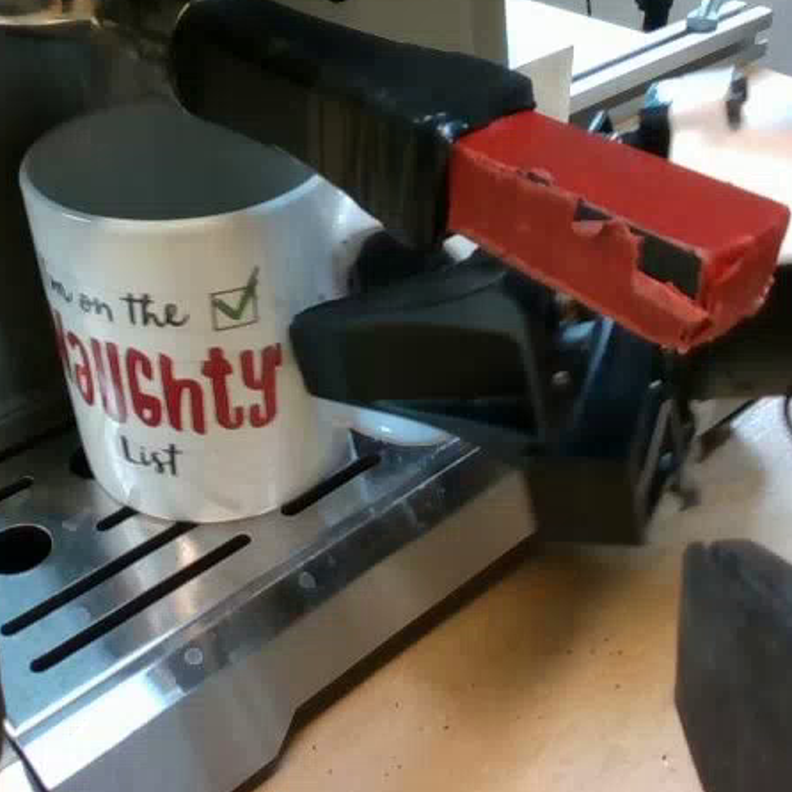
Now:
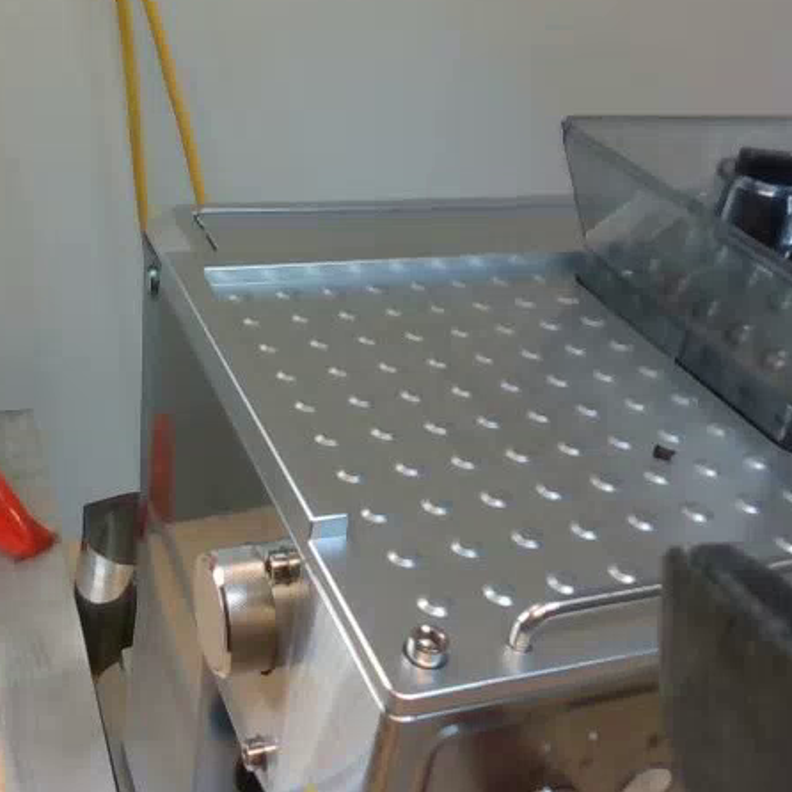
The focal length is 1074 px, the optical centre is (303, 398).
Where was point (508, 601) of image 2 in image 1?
out of view
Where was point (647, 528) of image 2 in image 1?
out of view
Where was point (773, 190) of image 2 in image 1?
out of view
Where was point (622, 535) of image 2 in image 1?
out of view
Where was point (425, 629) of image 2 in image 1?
out of view
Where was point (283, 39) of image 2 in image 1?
out of view
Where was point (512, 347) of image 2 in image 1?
out of view
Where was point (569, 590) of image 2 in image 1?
out of view
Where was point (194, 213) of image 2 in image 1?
out of view
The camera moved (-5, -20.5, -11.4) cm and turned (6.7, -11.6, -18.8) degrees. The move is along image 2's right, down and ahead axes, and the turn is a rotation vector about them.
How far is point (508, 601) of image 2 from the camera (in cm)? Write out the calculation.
Same point in image 1: out of view, so can't triangulate
Depth ≈ 25.8 cm
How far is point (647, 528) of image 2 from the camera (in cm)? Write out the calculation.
Same point in image 1: out of view, so can't triangulate
Depth ≈ 29.1 cm
